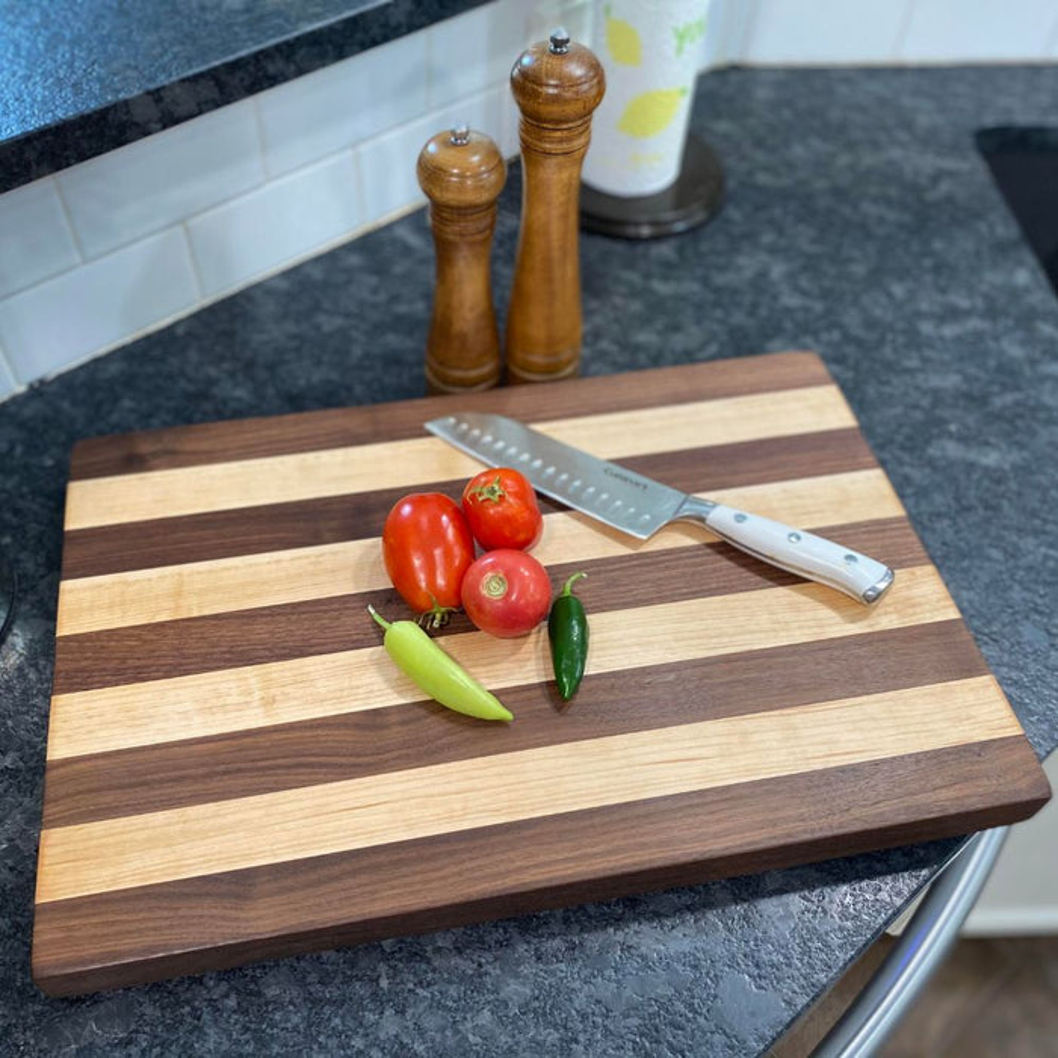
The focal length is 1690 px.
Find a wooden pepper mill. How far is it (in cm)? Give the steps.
Position in the image: (549, 207)
Endpoints: (540, 380), (561, 29)
Span in the image = √((561 − 540)² + (380 − 29)²) = 352 px
Actual span ≈ 21.8 cm
Depth = focal length × actual span ÷ span in the image = 1690 × 21.8 ÷ 352 = 104.7 cm
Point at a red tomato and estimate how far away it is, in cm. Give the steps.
Position in the image: (428, 552)
Endpoints: (422, 493), (436, 626)
Span in the image = √((436 − 422)² + (626 − 493)²) = 134 px
Actual span ≈ 7.7 cm
Depth = focal length × actual span ÷ span in the image = 1690 × 7.7 ÷ 134 = 97.1 cm
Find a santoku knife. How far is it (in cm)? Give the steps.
Position in the image: (653, 502)
Endpoints: (426, 425), (889, 584)
Span in the image = √((889 − 426)² + (584 − 425)²) = 490 px
Actual span ≈ 29.9 cm
Depth = focal length × actual span ÷ span in the image = 1690 × 29.9 ÷ 490 = 103.1 cm
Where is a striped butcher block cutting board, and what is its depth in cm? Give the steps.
Position in the image: (449, 807)
Endpoints: (49, 732), (963, 626)
Span in the image = √((963 − 49)² + (732 − 626)²) = 920 px
Actual span ≈ 51.5 cm
Depth = focal length × actual span ÷ span in the image = 1690 × 51.5 ÷ 920 = 94.6 cm
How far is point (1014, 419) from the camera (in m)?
1.181
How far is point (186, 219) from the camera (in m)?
1.162
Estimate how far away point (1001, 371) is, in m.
1.216
